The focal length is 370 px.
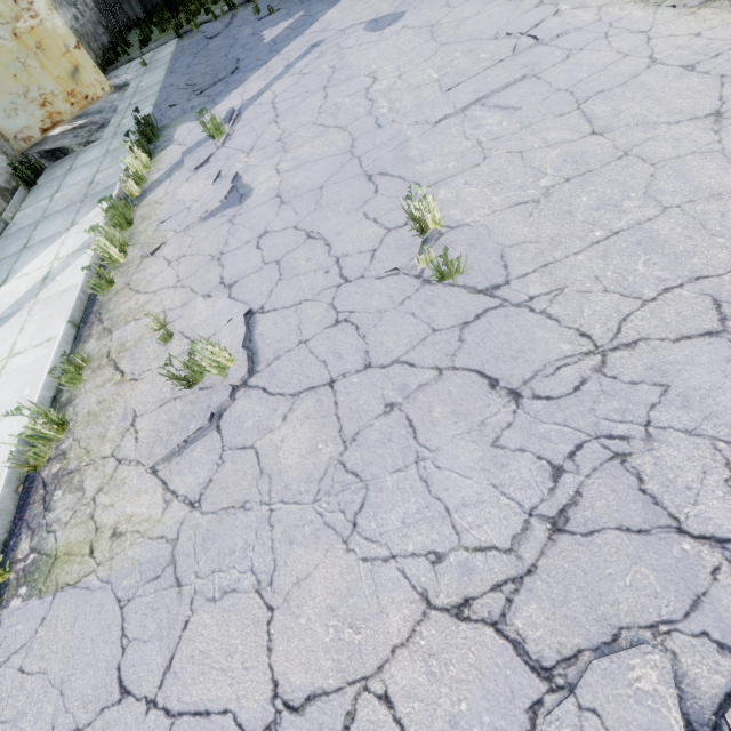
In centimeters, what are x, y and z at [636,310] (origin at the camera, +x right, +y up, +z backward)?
(181, 37, -244)

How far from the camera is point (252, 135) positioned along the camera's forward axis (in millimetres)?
6125

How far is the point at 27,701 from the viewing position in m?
2.26

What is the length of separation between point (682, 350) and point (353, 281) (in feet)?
8.10

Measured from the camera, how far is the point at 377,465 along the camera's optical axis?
2400 millimetres

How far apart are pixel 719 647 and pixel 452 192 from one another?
3692 millimetres

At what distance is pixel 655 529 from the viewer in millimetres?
1800

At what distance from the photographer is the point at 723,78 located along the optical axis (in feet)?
11.2

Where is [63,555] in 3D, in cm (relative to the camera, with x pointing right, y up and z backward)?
(-228, -143, -276)

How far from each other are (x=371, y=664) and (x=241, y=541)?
3.50 ft

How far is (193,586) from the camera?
7.66 feet

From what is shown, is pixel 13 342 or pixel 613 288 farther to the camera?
pixel 13 342

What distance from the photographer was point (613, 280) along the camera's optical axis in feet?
8.56

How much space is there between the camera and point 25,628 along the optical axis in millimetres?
2529

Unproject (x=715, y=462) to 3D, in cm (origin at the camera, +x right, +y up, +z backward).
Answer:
(179, -49, -187)

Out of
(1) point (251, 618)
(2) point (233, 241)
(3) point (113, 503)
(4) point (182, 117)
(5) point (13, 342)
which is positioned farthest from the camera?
(4) point (182, 117)

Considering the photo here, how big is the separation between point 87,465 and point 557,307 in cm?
405

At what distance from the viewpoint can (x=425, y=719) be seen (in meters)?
1.68

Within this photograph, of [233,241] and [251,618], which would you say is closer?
[251,618]

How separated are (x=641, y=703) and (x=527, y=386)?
1.52 m

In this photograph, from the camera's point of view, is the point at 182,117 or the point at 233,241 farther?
the point at 182,117

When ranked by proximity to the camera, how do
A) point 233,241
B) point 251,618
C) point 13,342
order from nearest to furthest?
point 251,618, point 233,241, point 13,342

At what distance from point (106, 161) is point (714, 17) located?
1009cm
